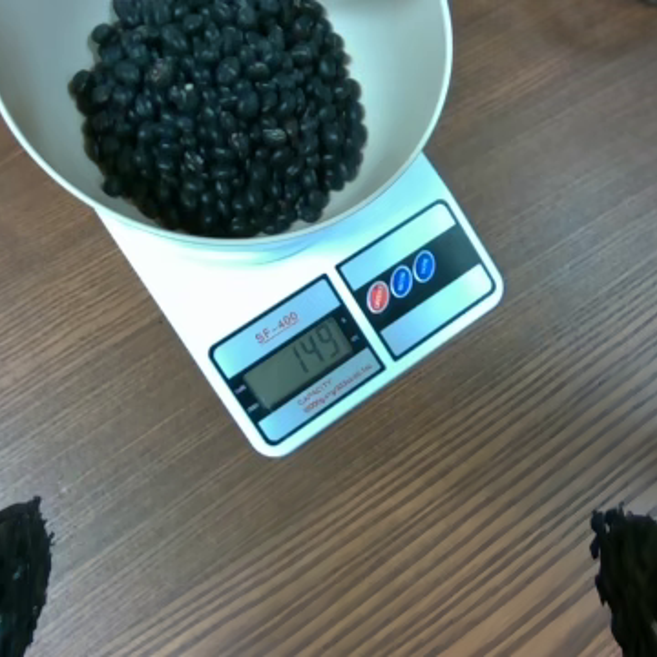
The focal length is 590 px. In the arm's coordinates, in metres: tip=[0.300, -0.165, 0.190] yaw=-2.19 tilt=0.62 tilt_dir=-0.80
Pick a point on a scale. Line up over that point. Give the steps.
Scale: pixel (305, 327)
Spot straight below the gripper: (284, 459)
Error right in the picture ≈ 0.008 m
Error up in the picture ≈ 0.062 m
Picture right, in the arm's axes = (cos(yaw), sin(yaw)) = (cos(-2.19), sin(-2.19)) = (-0.580, -0.814)
Picture up, in the arm's axes = (-sin(yaw), cos(yaw)) = (0.814, -0.580)
Move = error right × picture right + error up × picture up = 0.008 × (-0.580, -0.814) + 0.062 × (0.814, -0.580) = (0.046, -0.042) m
New position = tip + move = (0.300, -0.165) + (0.046, -0.042) = (0.346, -0.207) m
Length of the move = √(0.046² + (-0.042)²) = 0.062 m
Lined up before moving (within 0.02 m)? 0.062 ≥ 0.02, so no
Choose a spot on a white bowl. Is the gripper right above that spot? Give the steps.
White bowl: pixel (30, 30)
Spot straight below the gripper: (284, 459)
Error right in the picture ≈ -0.102 m
Error up in the picture ≈ 0.164 m
Picture right, in the arm's axes = (cos(yaw), sin(yaw)) = (cos(-2.19), sin(-2.19)) = (-0.580, -0.814)
Picture up, in the arm's axes = (-sin(yaw), cos(yaw)) = (0.814, -0.580)
Move = error right × picture right + error up × picture up = -0.102 × (-0.580, -0.814) + 0.164 × (0.814, -0.580) = (0.193, -0.012) m
New position = tip + move = (0.300, -0.165) + (0.193, -0.012) = (0.493, -0.177) m
Length of the move = √(0.193² + (-0.012)²) = 0.193 m
Lined up (within 0.02 m)? 0.193 ≥ 0.02, so no
